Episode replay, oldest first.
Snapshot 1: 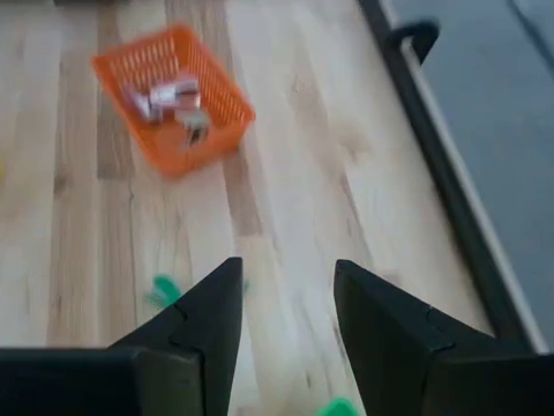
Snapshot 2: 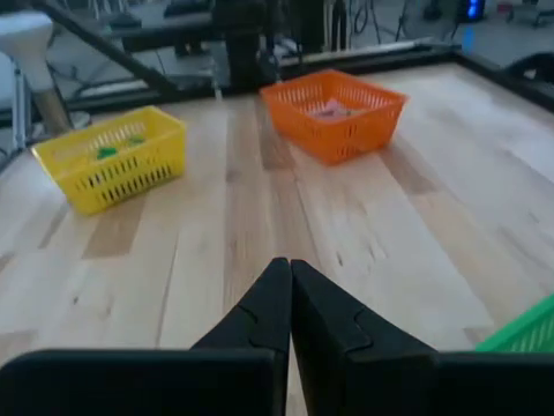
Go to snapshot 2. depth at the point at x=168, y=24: 101.3 cm.
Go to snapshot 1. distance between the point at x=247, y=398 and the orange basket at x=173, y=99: 30.7 cm.
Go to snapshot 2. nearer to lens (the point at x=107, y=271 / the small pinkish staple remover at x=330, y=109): The point at x=107, y=271.
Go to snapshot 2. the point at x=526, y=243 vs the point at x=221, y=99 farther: The point at x=221, y=99.
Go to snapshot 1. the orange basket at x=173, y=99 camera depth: 40.5 cm.
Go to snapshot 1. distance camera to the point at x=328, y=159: 42.3 cm.
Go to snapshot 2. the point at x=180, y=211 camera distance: 37.8 cm.
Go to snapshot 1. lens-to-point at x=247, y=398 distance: 31.4 cm.
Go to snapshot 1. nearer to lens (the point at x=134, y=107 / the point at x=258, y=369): The point at x=258, y=369.
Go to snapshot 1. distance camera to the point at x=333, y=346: 34.0 cm.
